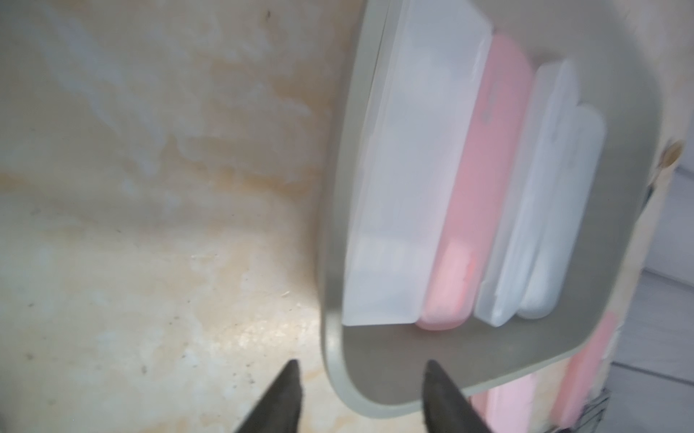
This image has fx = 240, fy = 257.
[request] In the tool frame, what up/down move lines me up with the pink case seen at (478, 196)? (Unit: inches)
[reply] Go 0.9 inches up.
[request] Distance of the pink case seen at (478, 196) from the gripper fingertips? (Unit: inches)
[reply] Close to 6.0 inches.
